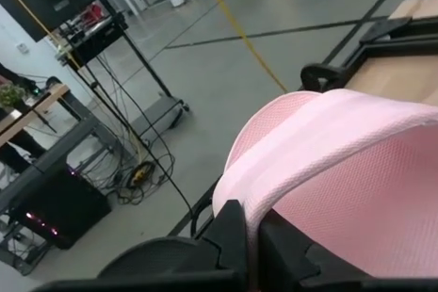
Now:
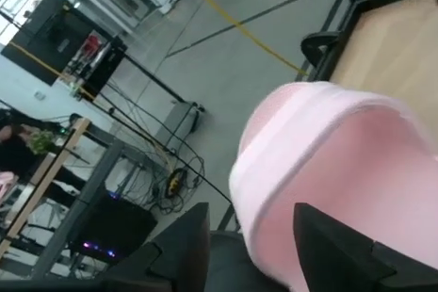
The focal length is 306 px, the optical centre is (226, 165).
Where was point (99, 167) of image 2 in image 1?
[65, 138]
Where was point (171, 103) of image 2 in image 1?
[158, 94]
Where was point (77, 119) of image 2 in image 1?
[56, 83]
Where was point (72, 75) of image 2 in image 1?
[63, 38]
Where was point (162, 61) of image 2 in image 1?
[160, 51]
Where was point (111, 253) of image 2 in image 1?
[54, 231]
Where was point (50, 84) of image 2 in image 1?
[36, 40]
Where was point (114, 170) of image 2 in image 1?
[80, 145]
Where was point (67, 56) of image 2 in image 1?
[62, 16]
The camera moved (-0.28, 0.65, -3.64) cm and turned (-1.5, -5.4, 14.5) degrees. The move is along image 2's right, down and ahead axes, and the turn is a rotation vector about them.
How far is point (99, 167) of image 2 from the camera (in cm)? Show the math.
Match in image 1: (65, 138)
Lens distortion: small
Without the rotation = (65, 138) rotated by (1.5, 5.4, -14.5) degrees = (97, 167)
Disparity in x = 97 - 99 = -2 px, too small to triangulate
Depth: about 244.3 cm
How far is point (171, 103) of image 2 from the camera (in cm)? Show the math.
Match in image 1: (158, 94)
Lens distortion: small
Without the rotation = (158, 94) rotated by (1.5, 5.4, -14.5) degrees = (171, 102)
Disparity in y = 102 - 103 = -1 px, too small to triangulate
Depth: about 331.9 cm
